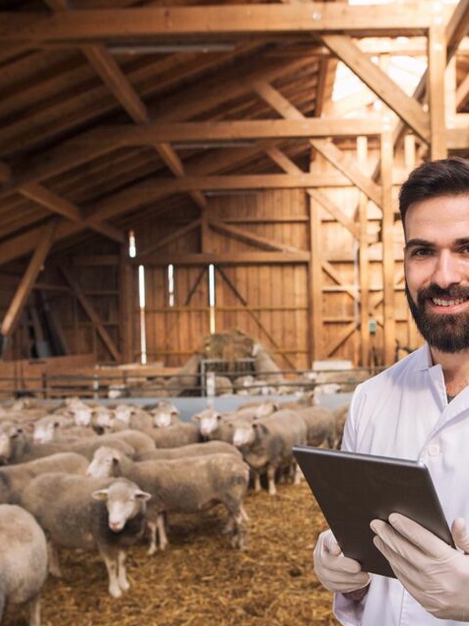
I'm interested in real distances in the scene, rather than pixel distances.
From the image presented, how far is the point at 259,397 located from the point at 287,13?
5470 millimetres

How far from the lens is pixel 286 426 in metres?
7.23

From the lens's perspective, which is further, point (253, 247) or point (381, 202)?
point (253, 247)

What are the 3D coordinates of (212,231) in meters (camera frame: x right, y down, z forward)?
(-0.71, -2.63, 19.58)

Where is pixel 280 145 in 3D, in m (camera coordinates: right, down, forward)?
(1.38, -5.03, 18.30)

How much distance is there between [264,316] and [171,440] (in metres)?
12.6

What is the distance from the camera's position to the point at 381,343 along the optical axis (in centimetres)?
1635

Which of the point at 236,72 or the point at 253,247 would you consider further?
the point at 253,247

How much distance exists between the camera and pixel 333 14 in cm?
648

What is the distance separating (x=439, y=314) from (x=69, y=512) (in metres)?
3.70

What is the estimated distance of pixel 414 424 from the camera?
153 cm

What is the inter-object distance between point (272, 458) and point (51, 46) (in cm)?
514

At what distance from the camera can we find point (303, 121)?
10.8 metres

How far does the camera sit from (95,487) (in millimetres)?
4507

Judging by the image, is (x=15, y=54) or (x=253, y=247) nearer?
(x=15, y=54)

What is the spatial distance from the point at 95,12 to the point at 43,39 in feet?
2.04

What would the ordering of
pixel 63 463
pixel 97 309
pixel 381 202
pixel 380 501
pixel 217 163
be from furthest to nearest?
pixel 97 309 > pixel 217 163 > pixel 381 202 > pixel 63 463 > pixel 380 501

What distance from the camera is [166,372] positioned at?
13.5 meters

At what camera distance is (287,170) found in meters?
17.0

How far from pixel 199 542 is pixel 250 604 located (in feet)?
4.48

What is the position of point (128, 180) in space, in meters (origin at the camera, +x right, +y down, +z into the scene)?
(-2.67, -3.32, 15.32)

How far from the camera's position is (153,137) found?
10.7 meters

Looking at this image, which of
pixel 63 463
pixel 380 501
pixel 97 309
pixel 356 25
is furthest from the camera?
pixel 97 309
